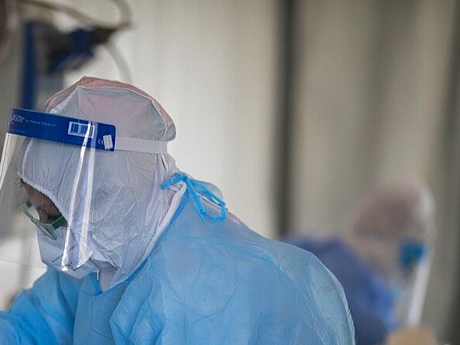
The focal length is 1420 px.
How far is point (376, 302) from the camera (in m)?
4.306
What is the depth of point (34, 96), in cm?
360.8
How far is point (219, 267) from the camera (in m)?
2.280
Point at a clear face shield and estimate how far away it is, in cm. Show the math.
Pixel: (51, 188)
Edges: (16, 261), (82, 119)
Apparent size = √((82 - 16)² + (261 - 119)²) = 157 px
Real size ≈ 25.6 cm
Distance from the camera = focal length · real size / apparent size = 1420 · 25.6 / 157 = 231.5 cm
